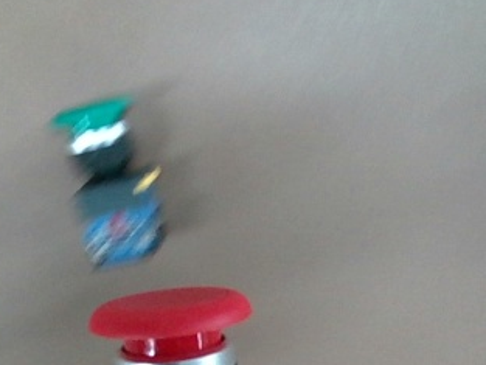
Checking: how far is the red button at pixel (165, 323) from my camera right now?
About 14.2 cm.
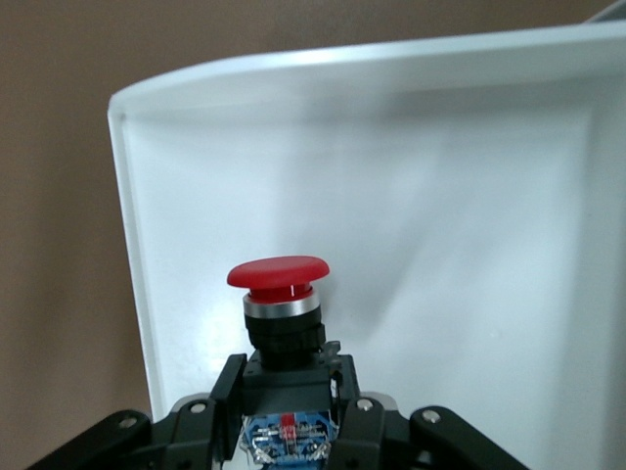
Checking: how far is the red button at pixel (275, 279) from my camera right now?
About 14.3 cm.
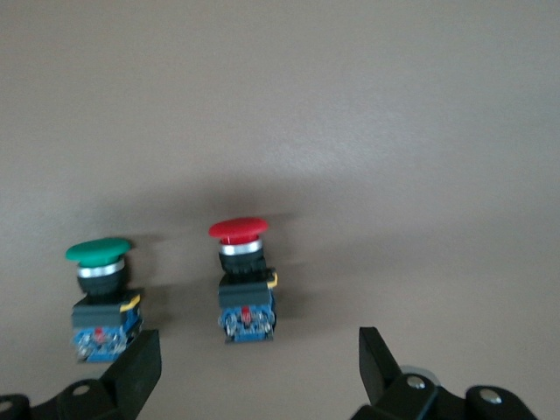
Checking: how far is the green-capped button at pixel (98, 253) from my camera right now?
About 21.9 cm.
